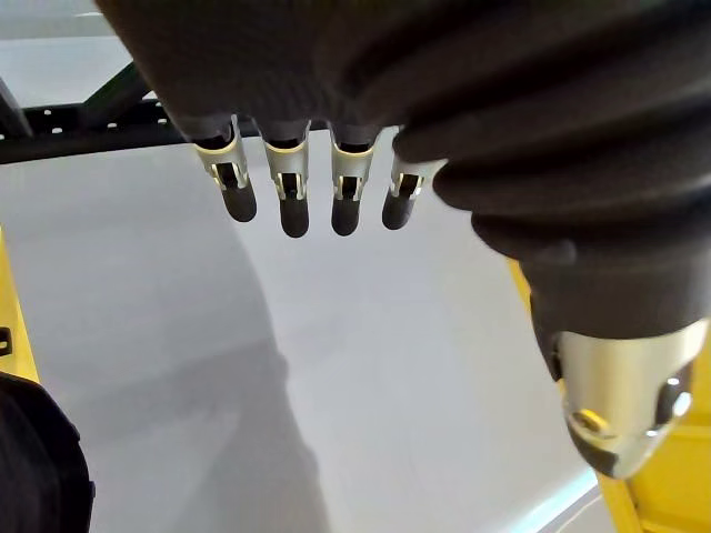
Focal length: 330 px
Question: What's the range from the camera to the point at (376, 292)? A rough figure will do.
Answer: 77 centimetres.

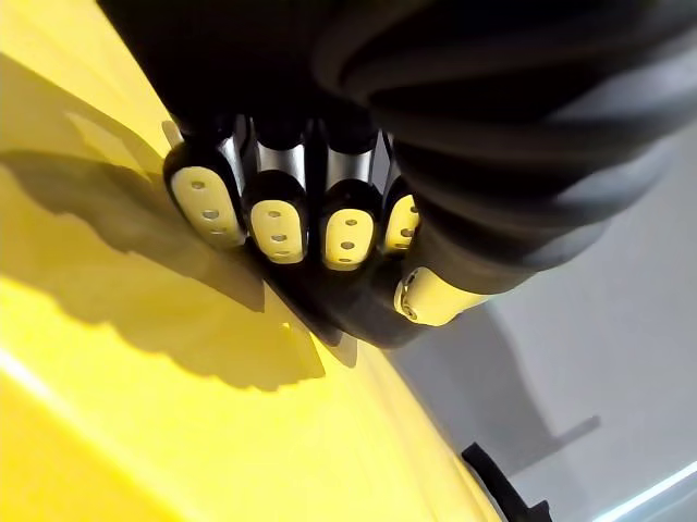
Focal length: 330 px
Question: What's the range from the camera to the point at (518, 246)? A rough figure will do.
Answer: 7 centimetres.

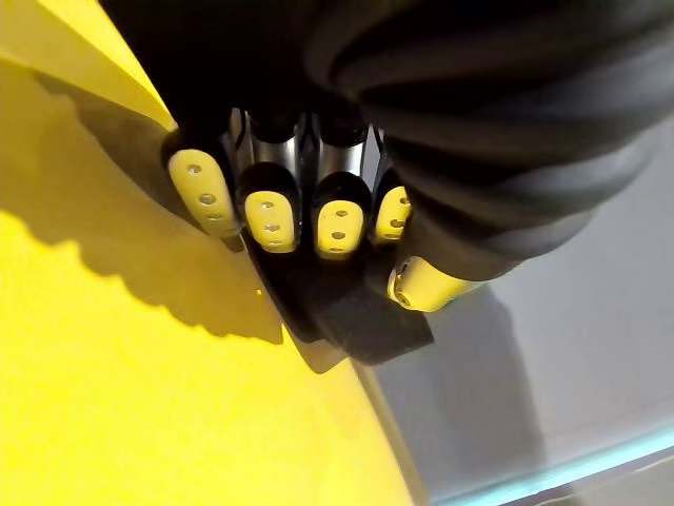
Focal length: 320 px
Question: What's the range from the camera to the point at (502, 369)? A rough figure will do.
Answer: 71 centimetres.

